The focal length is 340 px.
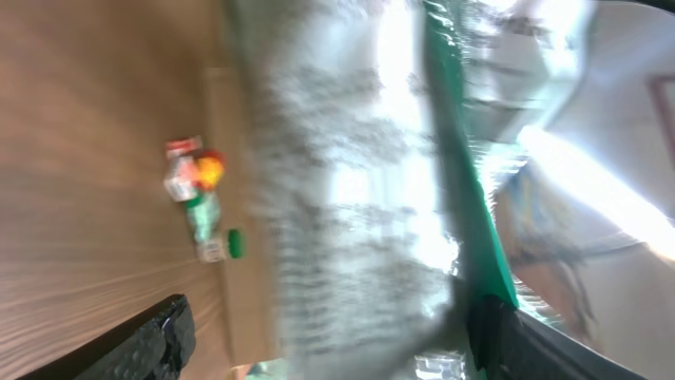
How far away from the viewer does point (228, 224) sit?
902mm

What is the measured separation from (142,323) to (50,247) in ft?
1.154

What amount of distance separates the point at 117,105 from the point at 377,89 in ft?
1.702

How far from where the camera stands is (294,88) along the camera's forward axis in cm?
8.5

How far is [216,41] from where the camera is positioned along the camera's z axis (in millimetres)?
829

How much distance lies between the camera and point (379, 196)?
8.5 cm

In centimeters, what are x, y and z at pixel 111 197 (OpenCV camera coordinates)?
(-29.4, 0.9, 43.8)

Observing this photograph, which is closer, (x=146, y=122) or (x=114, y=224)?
(x=114, y=224)

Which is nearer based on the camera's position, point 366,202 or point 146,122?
point 366,202

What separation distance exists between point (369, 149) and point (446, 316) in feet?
0.159

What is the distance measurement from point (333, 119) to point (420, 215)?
33 mm

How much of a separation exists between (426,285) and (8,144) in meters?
0.384

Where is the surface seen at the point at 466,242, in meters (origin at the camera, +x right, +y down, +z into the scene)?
(0.036, 0.014, 0.096)

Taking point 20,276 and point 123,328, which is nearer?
point 123,328

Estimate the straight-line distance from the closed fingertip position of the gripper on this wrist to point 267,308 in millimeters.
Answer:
885

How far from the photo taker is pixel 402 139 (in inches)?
3.42

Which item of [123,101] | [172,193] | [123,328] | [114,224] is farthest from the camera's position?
[172,193]

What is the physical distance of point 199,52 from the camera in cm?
86.3

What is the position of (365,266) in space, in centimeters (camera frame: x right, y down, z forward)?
(0.7, 1.9, 8.5)

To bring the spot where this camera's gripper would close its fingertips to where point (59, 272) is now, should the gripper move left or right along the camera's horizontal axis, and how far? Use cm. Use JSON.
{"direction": "left", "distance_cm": 27.8}

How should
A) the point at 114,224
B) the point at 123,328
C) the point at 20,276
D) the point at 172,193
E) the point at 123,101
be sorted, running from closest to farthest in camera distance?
the point at 123,328 < the point at 20,276 < the point at 114,224 < the point at 123,101 < the point at 172,193

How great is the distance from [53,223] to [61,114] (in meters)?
0.121

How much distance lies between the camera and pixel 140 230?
1.646ft

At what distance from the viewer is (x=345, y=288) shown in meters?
0.084

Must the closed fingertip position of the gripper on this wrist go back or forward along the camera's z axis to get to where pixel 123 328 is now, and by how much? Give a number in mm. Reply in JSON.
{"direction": "back", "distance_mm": 24}

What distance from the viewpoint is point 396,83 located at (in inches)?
3.40

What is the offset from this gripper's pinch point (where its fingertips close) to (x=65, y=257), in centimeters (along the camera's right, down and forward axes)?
(-28.0, 3.4, 25.3)
